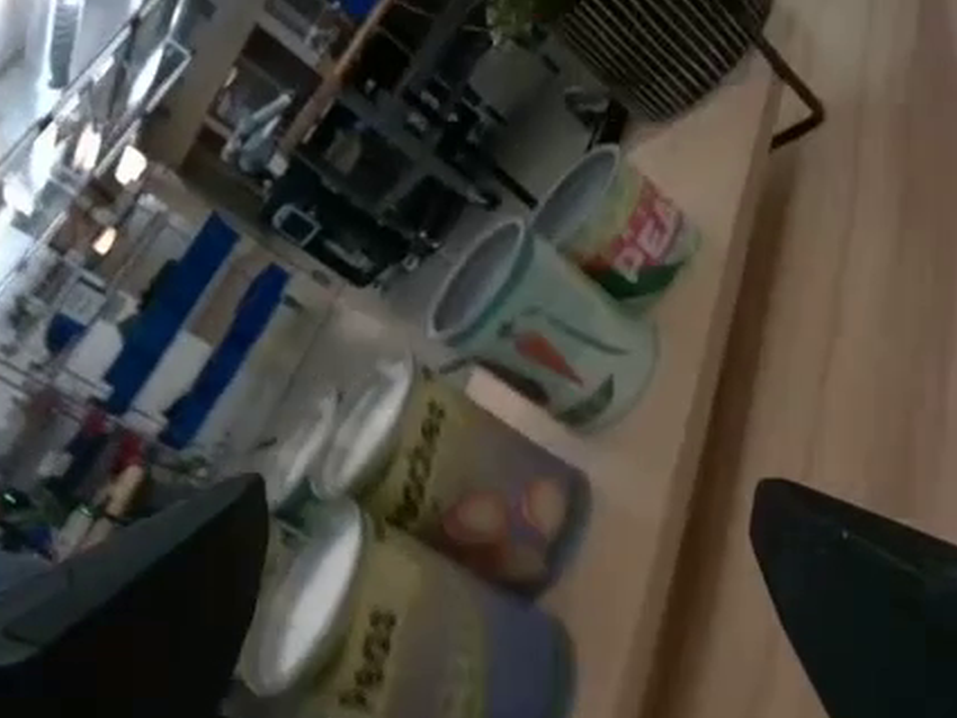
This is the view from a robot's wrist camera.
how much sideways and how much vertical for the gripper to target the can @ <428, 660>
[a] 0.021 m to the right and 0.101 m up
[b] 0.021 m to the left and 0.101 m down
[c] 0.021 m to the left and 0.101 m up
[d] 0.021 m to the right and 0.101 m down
b

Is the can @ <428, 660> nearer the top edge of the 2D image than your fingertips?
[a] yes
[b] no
b

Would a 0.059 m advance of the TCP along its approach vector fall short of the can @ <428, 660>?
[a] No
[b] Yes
b

